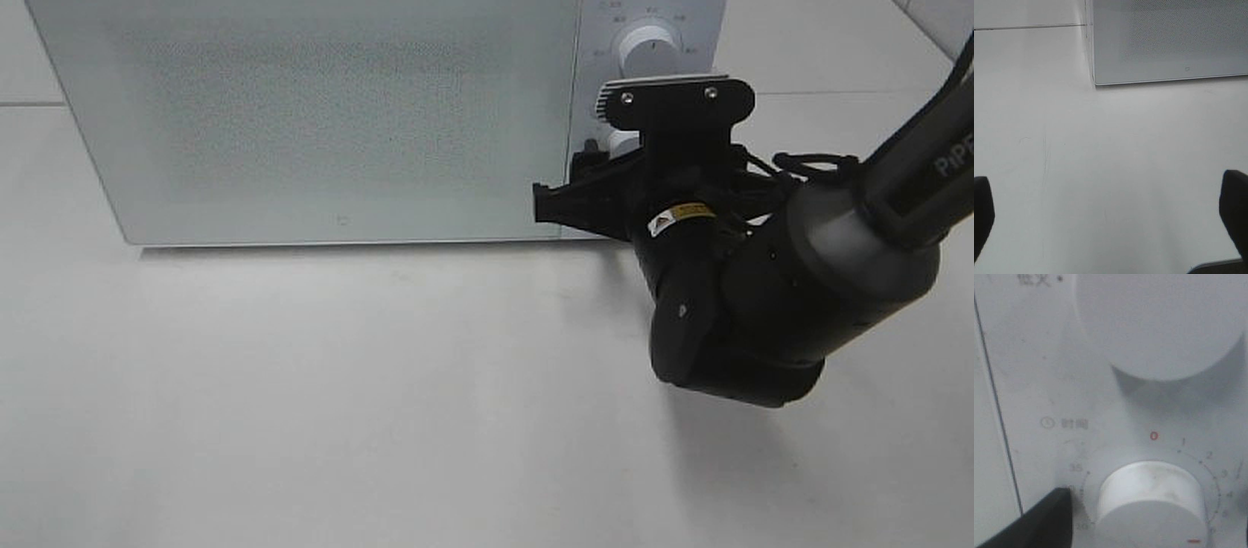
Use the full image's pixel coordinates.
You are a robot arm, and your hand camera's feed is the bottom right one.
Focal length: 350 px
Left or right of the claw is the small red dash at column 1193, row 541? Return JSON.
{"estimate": "right"}

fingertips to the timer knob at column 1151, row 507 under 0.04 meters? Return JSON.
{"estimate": true}

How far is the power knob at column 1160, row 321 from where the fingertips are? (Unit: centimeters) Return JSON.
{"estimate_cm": 6.8}

